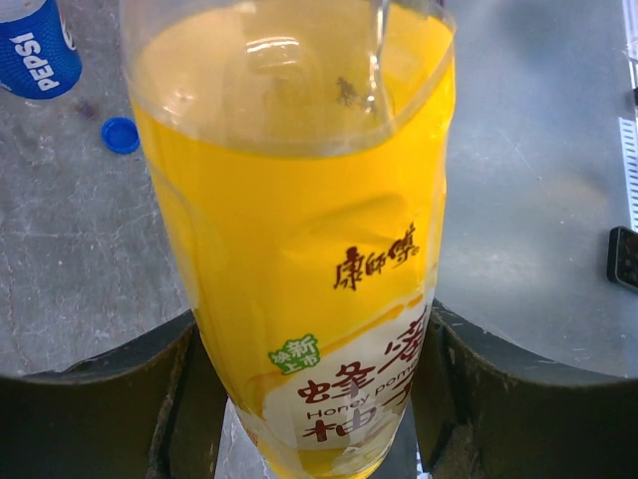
- Between pixel (109, 66) and the Pepsi bottle at (35, 44), what's closest to the camera?
= Pepsi bottle at (35, 44)
- Determine whether pixel (325, 426) or pixel (489, 204) is closer to the camera.
= pixel (325, 426)
- how far away is pixel (300, 35) from the camera in this shot
Give it in millimetres. Digits only.
= 67
- What is the distance between the camera and pixel (95, 184) in millimetres? Digits only.
= 335
